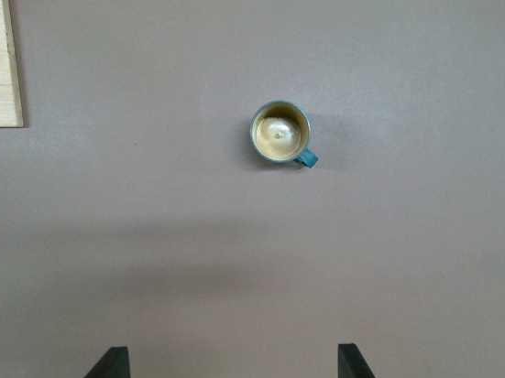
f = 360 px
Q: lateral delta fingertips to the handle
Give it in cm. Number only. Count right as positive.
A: 9.1
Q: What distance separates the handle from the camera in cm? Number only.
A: 55.0
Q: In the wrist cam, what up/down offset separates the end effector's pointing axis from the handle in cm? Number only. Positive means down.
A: -10.9
